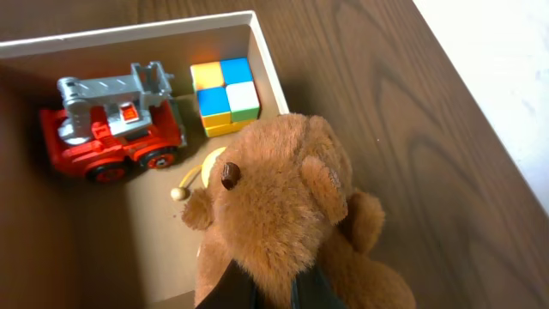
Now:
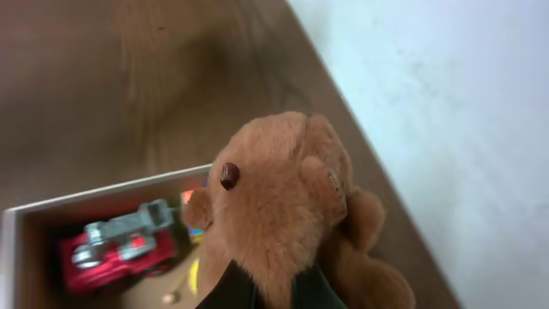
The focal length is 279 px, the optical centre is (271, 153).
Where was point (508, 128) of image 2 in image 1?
out of view
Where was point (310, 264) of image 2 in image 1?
on the gripper
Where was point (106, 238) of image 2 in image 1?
[83, 97]
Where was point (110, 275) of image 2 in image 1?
[102, 157]
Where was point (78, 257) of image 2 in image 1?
[63, 132]
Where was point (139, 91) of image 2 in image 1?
out of view
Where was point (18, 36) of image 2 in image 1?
out of view
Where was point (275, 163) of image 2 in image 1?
moved
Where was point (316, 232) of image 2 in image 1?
on the gripper
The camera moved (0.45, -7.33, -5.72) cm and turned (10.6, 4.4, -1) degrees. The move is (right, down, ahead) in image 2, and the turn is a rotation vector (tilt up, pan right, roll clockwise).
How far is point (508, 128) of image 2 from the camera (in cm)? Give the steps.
Same point in image 1: out of view, so can't triangulate
Depth ≈ 28.4 cm
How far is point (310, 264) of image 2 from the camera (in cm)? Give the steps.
Same point in image 1: it moves with the camera, so can't triangulate
Depth ≈ 7.3 cm
